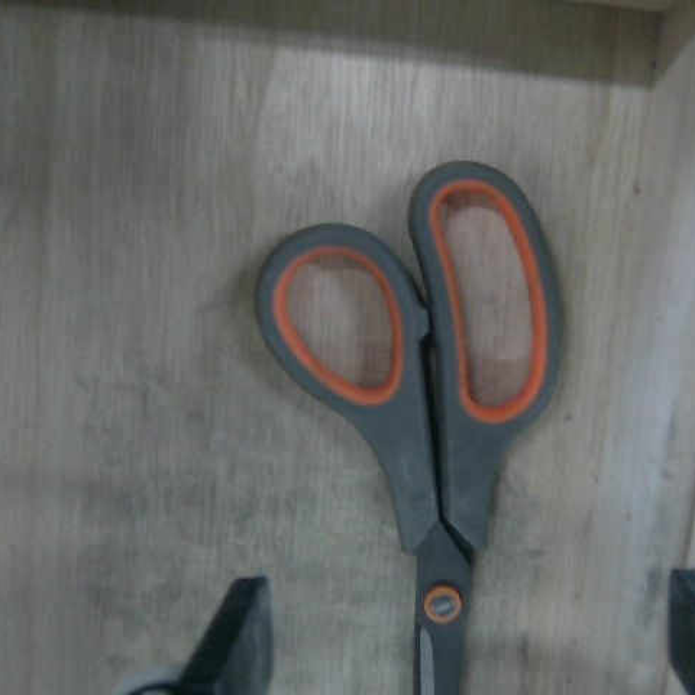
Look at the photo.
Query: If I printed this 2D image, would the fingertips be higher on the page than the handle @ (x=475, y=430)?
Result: No.
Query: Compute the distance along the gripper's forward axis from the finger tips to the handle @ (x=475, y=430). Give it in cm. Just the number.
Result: 2.2
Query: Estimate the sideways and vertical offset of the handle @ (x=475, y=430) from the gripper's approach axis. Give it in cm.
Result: 0.4 right, then 3.4 up
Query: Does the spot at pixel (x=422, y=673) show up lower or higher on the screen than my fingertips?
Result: Lower.
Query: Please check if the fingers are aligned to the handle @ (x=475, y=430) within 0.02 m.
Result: No.
